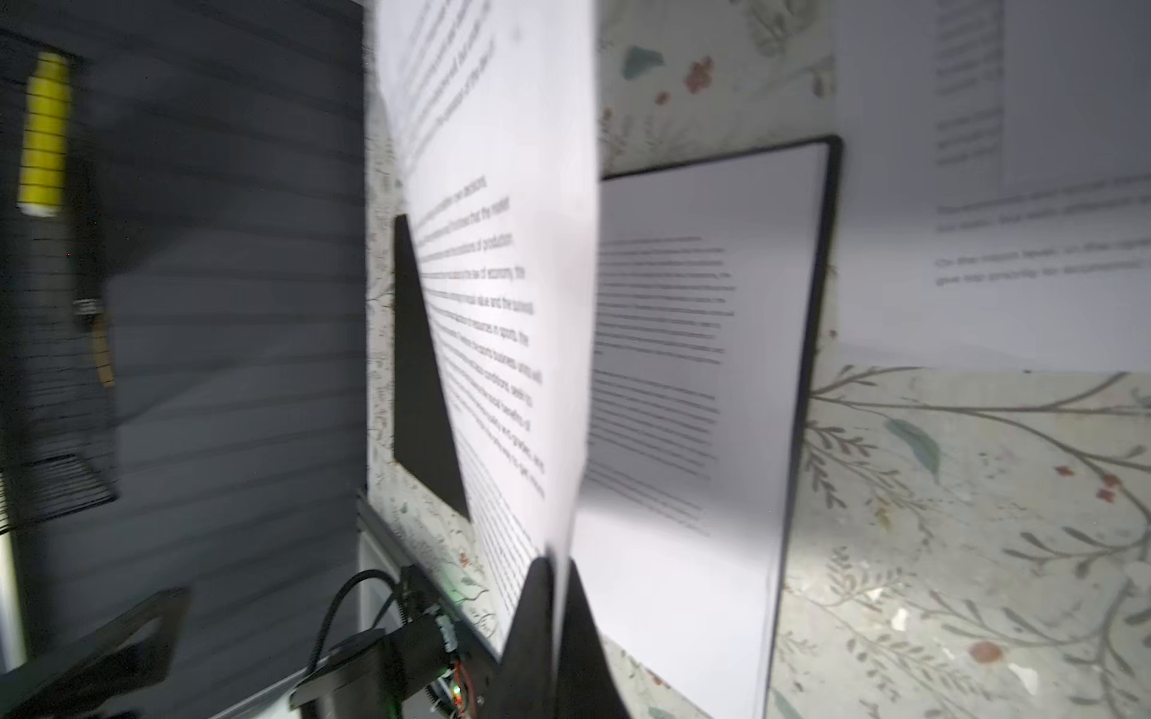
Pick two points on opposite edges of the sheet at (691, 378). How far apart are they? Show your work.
Actual span ≈ 30.0 cm
Edges: (659, 674), (715, 162)
Span in the image = √((715 − 659)² + (674 − 162)²) = 515 px
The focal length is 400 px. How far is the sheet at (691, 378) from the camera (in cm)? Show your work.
Distance = focal length × actual span ÷ span in the image = 400 × 30.0 ÷ 515 = 23.3 cm
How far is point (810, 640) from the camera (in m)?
0.204
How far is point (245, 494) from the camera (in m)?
0.579
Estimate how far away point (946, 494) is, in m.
0.165
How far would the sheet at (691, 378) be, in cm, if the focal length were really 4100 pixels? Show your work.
Distance = focal length × actual span ÷ span in the image = 4100 × 30.0 ÷ 515 = 238.8 cm
